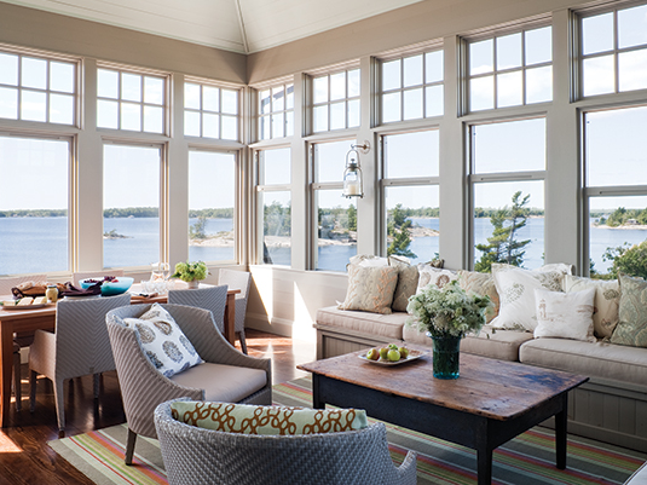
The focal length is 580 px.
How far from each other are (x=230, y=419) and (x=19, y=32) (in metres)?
5.38

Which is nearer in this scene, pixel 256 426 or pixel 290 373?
pixel 256 426

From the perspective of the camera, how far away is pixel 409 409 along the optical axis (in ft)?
9.85

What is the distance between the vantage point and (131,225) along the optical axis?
21.7 ft

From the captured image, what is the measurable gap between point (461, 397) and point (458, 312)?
18.0 inches

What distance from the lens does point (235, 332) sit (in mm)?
5518

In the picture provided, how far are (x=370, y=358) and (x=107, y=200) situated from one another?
4.09 metres

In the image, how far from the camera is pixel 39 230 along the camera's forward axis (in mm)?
6006

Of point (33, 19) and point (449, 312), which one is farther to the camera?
point (33, 19)

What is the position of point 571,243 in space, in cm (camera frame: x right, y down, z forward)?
(198, 1, 460)

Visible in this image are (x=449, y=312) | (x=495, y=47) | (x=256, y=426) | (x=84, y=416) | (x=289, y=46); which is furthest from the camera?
(x=289, y=46)

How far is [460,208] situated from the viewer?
5.32 m

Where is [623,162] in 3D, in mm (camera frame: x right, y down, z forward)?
(2308, -614, 4416)

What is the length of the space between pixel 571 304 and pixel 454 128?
2062 millimetres

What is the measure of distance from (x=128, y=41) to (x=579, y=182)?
15.8ft

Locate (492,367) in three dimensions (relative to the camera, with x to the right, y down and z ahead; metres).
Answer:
(1.00, 0.74, 3.41)

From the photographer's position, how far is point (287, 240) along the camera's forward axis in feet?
23.4

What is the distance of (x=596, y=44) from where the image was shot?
4.55 metres

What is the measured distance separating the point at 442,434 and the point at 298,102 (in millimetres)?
4766

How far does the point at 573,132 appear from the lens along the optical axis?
15.0 feet

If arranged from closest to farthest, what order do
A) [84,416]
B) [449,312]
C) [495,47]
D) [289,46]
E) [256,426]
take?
[256,426] → [449,312] → [84,416] → [495,47] → [289,46]

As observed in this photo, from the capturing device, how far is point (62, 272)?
6.07m

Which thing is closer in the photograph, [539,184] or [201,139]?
[539,184]
